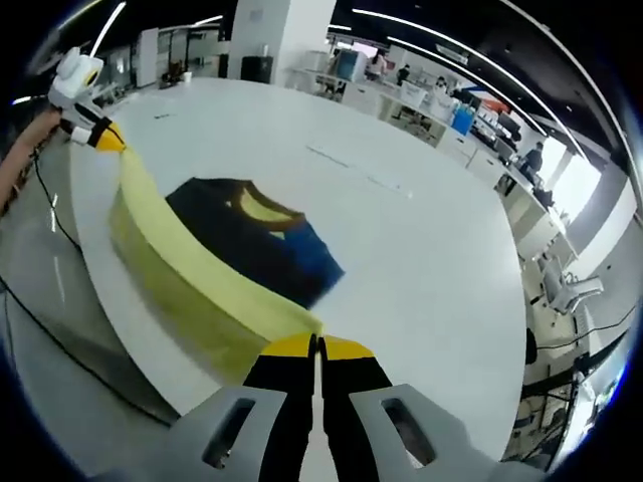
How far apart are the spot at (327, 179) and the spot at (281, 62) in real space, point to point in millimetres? 2730 millimetres
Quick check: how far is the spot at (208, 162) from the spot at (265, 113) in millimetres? 375 millimetres
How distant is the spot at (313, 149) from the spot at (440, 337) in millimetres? 510 millimetres
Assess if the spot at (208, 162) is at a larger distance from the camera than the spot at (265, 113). no
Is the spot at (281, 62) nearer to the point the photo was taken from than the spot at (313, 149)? no
